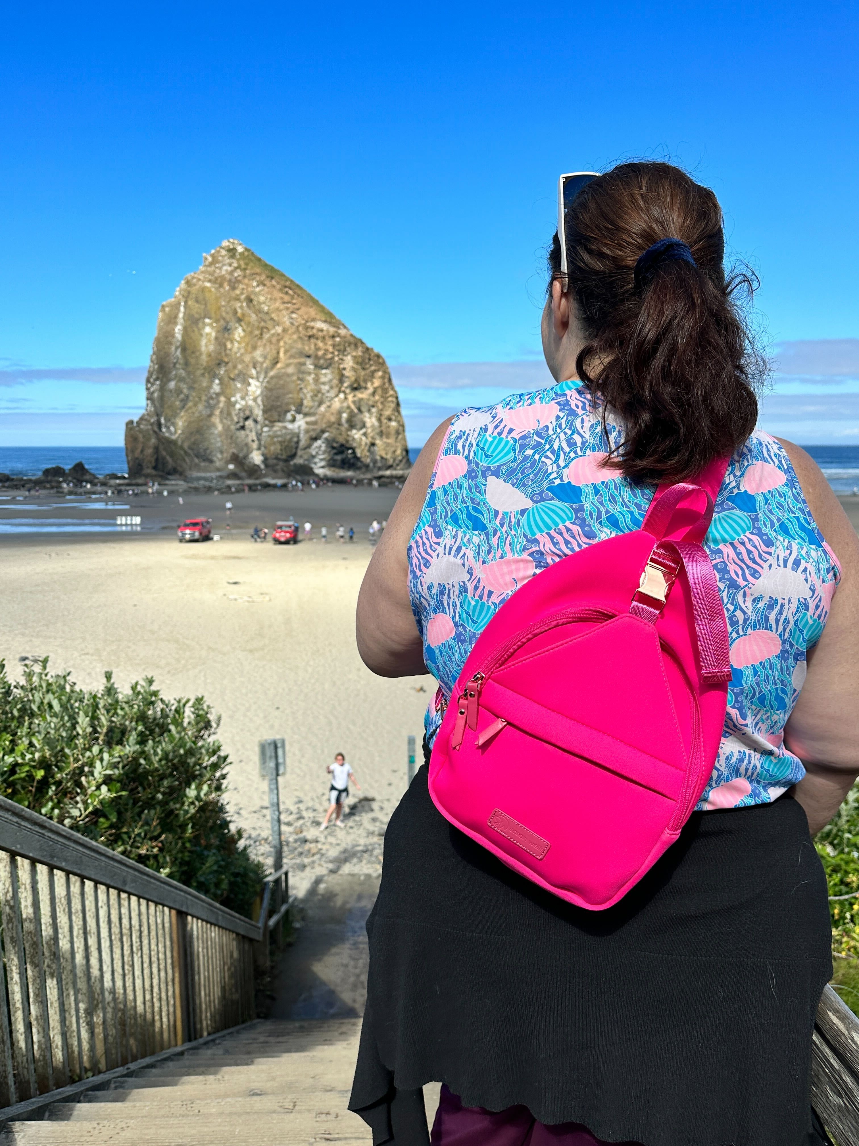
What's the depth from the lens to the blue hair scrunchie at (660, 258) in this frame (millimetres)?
Approximately 956 mm.

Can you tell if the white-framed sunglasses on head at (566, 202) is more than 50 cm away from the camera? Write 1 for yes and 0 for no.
1

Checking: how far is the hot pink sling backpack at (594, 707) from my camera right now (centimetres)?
Approximately 88.0 cm.

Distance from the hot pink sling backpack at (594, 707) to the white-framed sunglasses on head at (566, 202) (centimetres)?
Approximately 51.0 cm.

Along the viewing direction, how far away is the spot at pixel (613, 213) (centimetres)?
Approximately 100.6 cm.

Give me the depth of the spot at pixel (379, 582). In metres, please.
Approximately 1.061 m.

